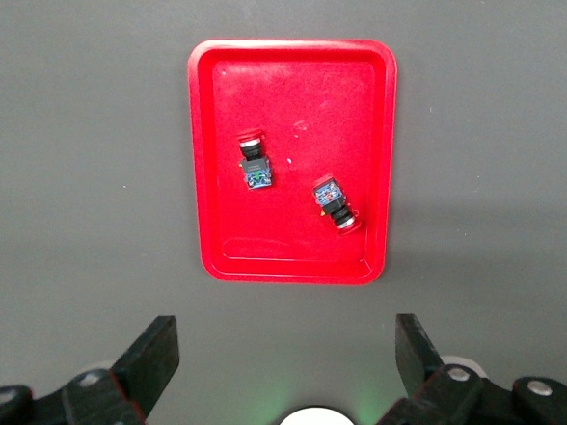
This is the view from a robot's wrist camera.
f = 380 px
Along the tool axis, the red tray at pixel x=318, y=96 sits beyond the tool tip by 13.8 inches.
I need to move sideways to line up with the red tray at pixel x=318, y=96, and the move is 0.8 inches to the right.
